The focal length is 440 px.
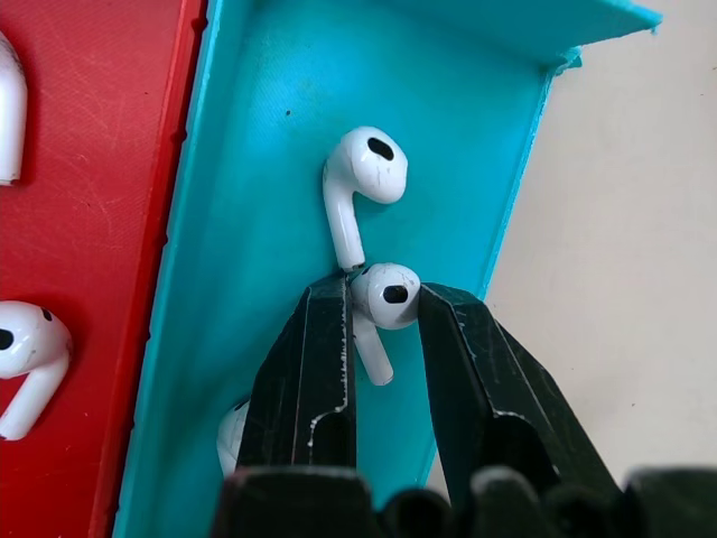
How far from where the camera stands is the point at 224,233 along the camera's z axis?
3.61 inches

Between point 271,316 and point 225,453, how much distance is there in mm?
31

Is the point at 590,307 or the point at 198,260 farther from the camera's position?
the point at 590,307

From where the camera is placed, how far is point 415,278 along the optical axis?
0.09 m

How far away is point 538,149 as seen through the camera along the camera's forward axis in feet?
0.35

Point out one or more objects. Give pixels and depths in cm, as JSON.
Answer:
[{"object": "blue tray", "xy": [257, 167], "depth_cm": 9.2}]

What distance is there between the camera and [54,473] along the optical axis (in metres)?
0.09

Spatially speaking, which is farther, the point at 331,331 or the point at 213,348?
the point at 213,348

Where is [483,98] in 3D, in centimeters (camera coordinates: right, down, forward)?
(2.9, -3.8, 9.9)

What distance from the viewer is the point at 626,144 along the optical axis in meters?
0.11

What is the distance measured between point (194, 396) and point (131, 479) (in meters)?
0.02

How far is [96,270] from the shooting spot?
0.289ft

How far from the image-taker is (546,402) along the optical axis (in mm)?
64

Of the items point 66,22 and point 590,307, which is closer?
point 66,22

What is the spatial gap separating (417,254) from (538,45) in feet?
0.17

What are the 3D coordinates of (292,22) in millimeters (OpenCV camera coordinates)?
(-12, -49, 89)

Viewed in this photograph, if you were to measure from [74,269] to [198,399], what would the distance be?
0.04 metres

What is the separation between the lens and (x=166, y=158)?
68mm
